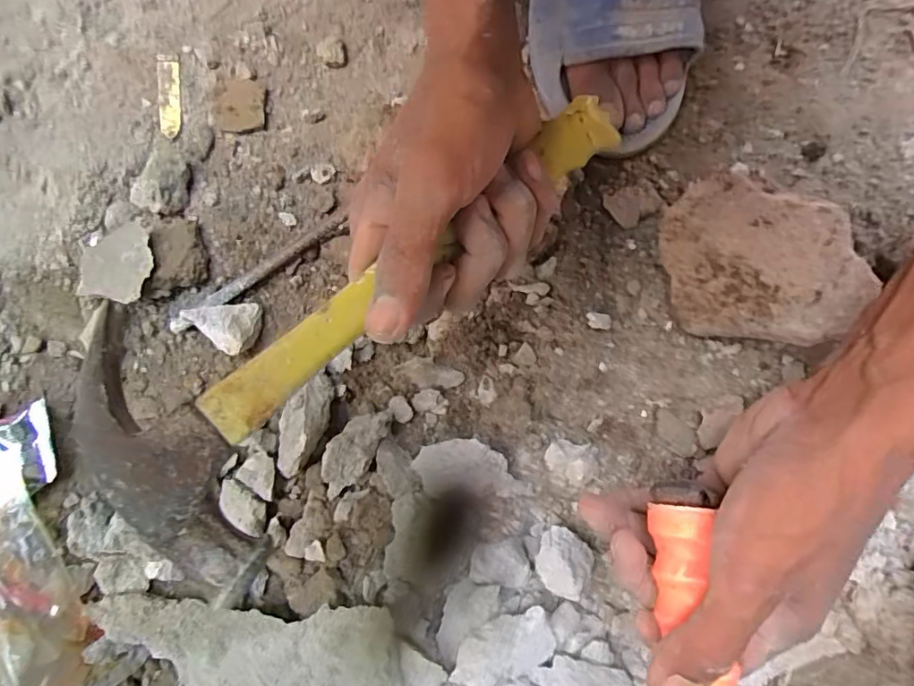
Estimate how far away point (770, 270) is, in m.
0.317
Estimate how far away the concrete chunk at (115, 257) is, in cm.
35.1
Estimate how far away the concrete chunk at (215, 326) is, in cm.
35.1
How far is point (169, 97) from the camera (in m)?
0.381
